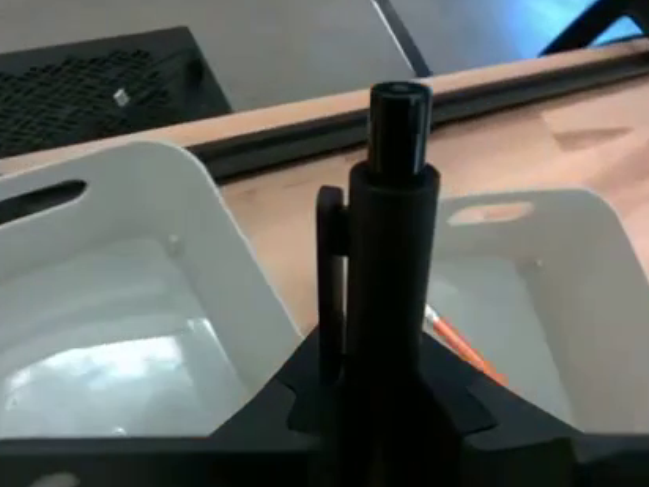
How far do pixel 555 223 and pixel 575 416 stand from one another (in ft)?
0.405

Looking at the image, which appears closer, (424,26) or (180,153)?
(180,153)

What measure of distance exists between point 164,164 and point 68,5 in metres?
1.392

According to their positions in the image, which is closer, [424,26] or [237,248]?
[237,248]

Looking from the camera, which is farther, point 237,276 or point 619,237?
point 619,237

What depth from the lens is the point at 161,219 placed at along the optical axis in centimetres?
24.7

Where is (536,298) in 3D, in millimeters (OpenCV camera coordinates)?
(141, 37, 343)

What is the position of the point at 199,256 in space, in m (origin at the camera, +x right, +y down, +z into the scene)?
(-0.060, 0.006, 0.243)

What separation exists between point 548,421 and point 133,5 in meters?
1.579

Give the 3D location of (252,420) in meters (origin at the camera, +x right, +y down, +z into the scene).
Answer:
(-0.009, 0.021, 0.062)

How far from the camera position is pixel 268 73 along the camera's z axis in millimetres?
1432

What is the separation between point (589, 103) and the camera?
46.9 cm

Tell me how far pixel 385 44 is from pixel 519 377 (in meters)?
1.500

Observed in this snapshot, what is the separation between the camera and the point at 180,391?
247 mm

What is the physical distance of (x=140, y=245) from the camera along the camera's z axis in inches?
10.46

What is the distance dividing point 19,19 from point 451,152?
132.2cm

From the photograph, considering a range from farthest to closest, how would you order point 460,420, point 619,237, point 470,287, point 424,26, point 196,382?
1. point 424,26
2. point 470,287
3. point 619,237
4. point 196,382
5. point 460,420

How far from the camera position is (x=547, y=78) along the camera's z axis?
431 millimetres

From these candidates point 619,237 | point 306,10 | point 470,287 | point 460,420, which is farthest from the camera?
point 306,10

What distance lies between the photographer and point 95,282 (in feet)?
0.826

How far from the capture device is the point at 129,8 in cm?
137.1

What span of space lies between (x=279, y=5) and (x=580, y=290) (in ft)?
4.835

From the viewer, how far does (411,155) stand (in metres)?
0.064
